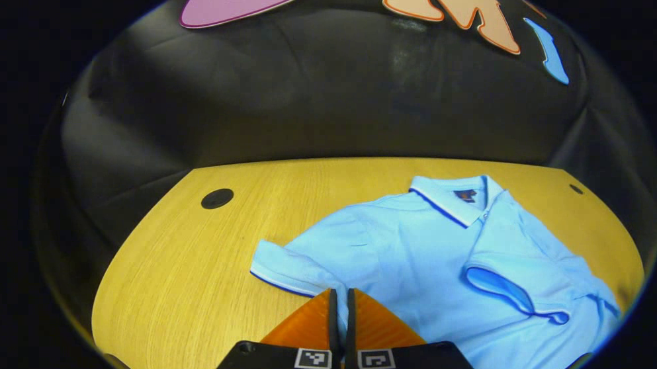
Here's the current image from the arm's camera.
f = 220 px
How far does the camera sit from the spot at pixel (189, 139)?

About 34.4 centimetres.

Please tell me the depth of the wooden table @ (187, 283) as seen from the camera.

Roughly 15.4 centimetres.

How far does the camera sit from the light blue polo shirt @ (412, 263)?

Its depth is about 17.3 centimetres.

Depth of the spot at pixel (190, 213) from the viewer?

It's 25.4 centimetres away.

